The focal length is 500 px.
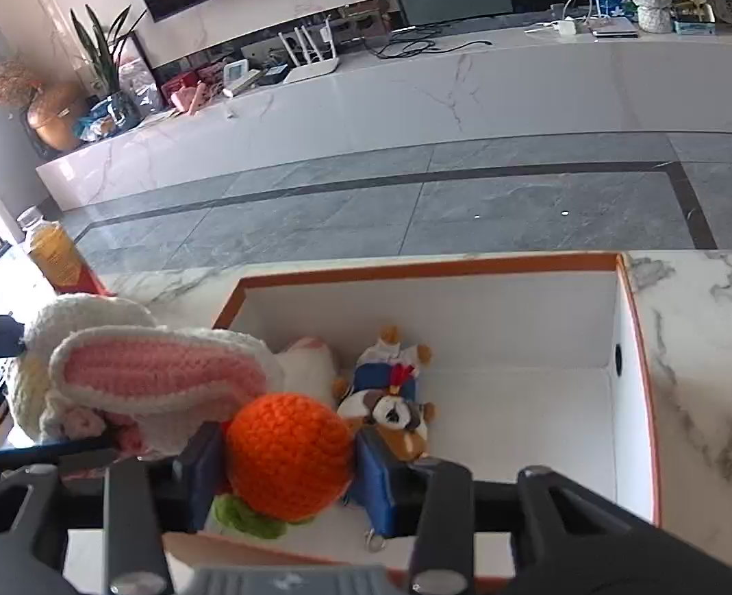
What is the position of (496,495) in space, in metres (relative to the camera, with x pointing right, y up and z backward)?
(0.026, -0.037, -0.090)

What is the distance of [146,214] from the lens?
1973 millimetres

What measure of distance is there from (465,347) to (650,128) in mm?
1430

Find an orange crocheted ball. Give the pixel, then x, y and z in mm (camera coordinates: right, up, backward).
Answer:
(289, 450), at (-18, -36, -117)

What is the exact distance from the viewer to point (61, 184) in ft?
7.501

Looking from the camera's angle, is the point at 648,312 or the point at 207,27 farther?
the point at 207,27

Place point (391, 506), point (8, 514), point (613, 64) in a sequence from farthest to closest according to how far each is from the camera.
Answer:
point (613, 64), point (391, 506), point (8, 514)

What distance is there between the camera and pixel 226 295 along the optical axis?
0.611m

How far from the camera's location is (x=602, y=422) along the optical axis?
34.6 centimetres

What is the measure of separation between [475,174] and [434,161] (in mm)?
177

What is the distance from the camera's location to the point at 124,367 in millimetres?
157

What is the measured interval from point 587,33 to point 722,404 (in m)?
1.402

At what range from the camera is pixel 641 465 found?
23.0cm

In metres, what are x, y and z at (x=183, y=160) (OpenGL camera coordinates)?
(-0.753, 0.581, -2.003)

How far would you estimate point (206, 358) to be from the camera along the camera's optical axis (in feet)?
0.542

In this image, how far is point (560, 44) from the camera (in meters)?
1.326

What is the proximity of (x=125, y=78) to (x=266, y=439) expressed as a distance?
236.8 centimetres

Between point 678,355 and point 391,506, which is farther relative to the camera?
point 678,355

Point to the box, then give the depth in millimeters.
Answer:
[436,266], 356 millimeters

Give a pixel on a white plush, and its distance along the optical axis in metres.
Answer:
[309,365], 0.381 metres
